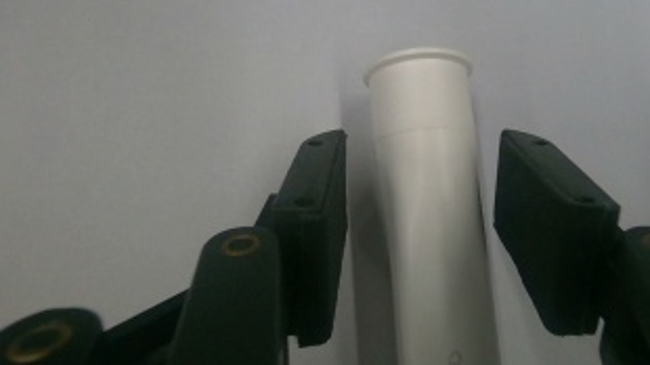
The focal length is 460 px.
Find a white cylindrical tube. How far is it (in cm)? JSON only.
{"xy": [418, 80], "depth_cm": 10.1}
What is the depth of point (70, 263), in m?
0.107
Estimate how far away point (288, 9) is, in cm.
13.2
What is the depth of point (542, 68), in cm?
13.3
